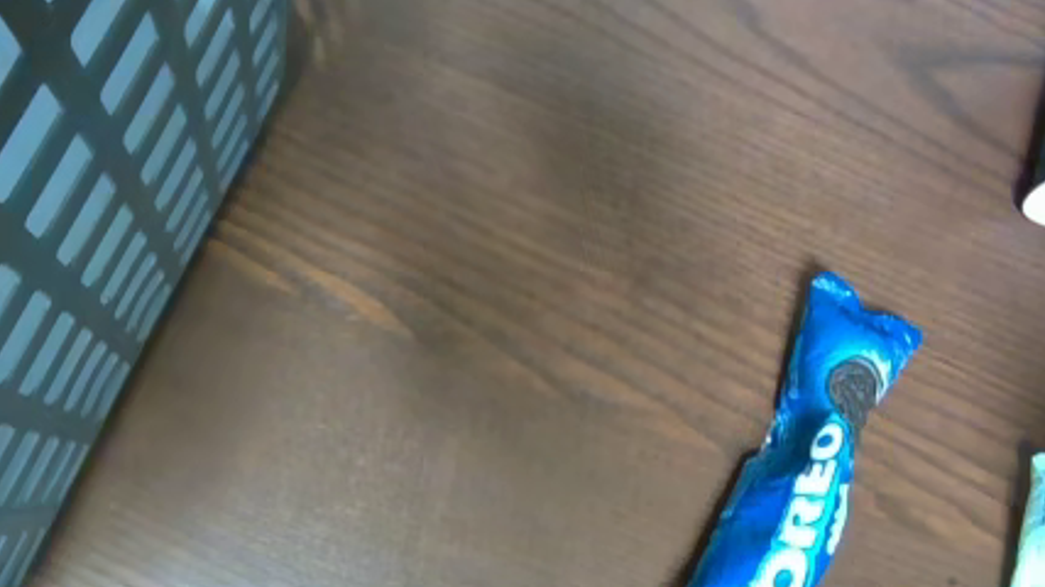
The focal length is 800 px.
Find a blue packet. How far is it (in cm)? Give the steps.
Position in the image: (784, 517)
Edge pixels: (748, 459), (847, 502)
Apparent span = √((847 − 748)² + (502 − 459)²) = 108 px
Real span ≈ 4.8 cm
Depth = focal length × real span ÷ apparent span = 800 × 4.8 ÷ 108 = 35.6 cm
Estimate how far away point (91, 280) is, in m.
0.26
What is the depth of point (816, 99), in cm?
42.3
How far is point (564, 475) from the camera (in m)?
0.38
